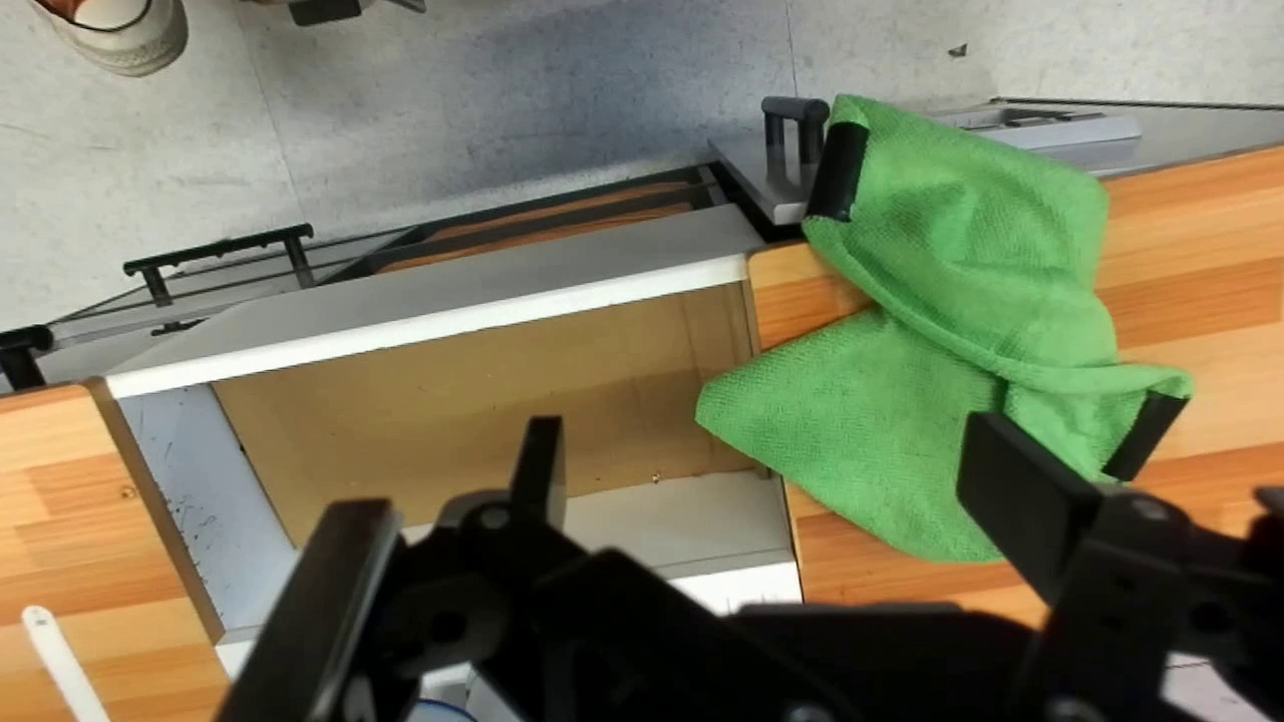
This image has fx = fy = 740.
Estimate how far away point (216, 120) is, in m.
0.924
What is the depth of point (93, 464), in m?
0.411
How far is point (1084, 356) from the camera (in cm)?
31.3
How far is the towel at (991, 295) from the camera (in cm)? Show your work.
Actual span ≈ 19.2 cm
Edge pixels: (880, 538), (1053, 161)
Span in the image = √((1053 - 880)² + (538 - 161)²) = 415 px
Distance from the camera = focal length · actual span / span in the image = 740 · 19.2 / 415 = 34.2 cm
